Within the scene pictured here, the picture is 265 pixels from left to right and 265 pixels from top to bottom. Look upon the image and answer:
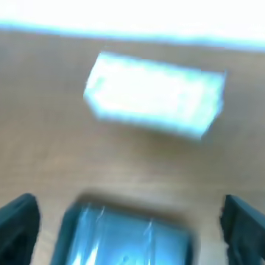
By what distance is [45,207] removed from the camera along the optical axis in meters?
0.375

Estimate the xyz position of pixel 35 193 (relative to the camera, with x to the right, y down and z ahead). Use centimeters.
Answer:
(-15.7, 9.9, 38.4)

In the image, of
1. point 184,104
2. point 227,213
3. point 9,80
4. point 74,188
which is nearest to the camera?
point 227,213

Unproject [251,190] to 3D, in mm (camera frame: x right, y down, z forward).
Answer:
(174, 84, 350)

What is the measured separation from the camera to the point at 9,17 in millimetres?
495

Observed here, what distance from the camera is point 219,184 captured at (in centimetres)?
35.7

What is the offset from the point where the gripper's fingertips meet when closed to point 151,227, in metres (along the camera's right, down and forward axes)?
(0.029, 0.107, 0.250)

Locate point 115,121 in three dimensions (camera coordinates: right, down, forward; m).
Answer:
(-0.029, -0.018, 0.408)

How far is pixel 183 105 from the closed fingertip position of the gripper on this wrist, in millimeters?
232

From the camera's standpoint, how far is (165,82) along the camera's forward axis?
0.318 meters

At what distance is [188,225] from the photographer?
343mm

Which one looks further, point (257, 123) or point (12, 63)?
point (12, 63)

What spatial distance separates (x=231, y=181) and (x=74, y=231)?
243 mm

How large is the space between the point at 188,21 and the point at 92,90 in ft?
0.694

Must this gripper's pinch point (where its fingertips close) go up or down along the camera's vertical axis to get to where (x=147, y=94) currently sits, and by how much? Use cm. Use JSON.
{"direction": "up", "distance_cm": 8.0}

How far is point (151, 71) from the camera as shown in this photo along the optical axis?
32.4 cm

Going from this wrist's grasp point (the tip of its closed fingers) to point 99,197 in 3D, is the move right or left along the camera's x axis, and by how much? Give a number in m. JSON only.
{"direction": "left", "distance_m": 0.050}

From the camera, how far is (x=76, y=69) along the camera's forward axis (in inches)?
17.71

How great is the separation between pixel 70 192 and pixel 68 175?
0.027 meters

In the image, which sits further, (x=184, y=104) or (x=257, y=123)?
(x=257, y=123)

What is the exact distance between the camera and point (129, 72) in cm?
32.9

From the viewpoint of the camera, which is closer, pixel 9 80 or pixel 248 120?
pixel 248 120

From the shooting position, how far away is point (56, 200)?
1.233ft

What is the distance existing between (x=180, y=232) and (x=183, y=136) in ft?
0.475

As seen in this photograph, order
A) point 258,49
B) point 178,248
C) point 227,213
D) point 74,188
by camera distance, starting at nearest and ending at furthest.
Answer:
point 227,213 < point 178,248 < point 74,188 < point 258,49

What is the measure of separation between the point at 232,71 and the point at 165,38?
135 millimetres
